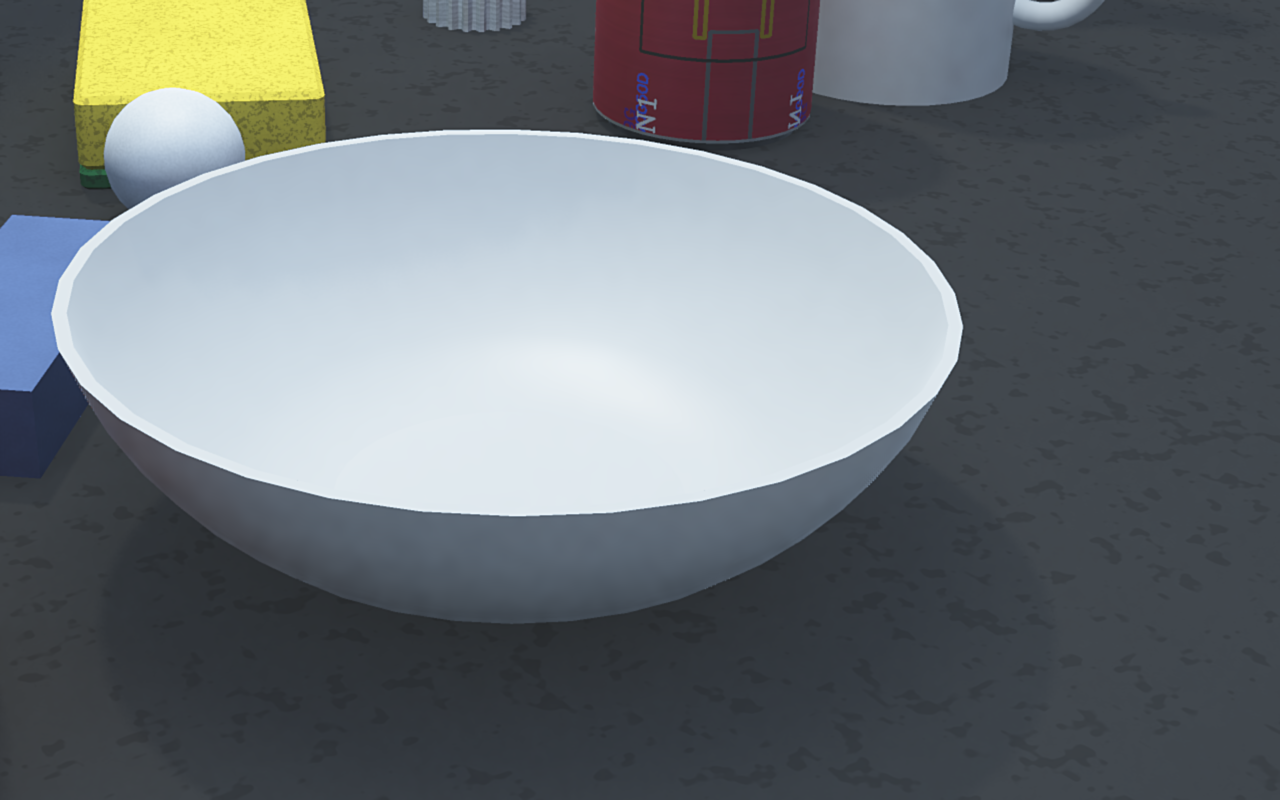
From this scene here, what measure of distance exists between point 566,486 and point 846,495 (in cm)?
9.1

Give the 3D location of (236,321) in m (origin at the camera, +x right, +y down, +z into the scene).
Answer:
(-0.096, -0.019, 0.498)

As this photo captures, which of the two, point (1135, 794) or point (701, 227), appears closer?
point (1135, 794)

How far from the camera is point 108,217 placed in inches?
24.29

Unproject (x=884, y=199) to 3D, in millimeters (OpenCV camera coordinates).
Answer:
(76, -63, 656)

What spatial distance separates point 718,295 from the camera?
0.521 meters

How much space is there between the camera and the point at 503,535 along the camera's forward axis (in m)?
0.372

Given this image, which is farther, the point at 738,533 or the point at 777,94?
the point at 777,94

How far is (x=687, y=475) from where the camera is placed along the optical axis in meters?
0.487

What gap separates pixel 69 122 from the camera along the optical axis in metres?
0.685

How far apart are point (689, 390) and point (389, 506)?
15.5 cm

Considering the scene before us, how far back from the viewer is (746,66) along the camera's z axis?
2.202 ft

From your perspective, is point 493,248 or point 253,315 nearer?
point 253,315

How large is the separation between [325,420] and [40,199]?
17.7 centimetres

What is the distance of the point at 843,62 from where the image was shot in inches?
28.78

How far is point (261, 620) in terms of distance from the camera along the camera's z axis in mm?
435

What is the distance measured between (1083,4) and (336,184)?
32.9cm

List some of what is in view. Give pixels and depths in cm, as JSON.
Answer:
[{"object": "ball", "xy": [168, 143], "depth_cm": 58.7}, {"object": "sponge", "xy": [204, 59], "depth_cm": 65.7}]
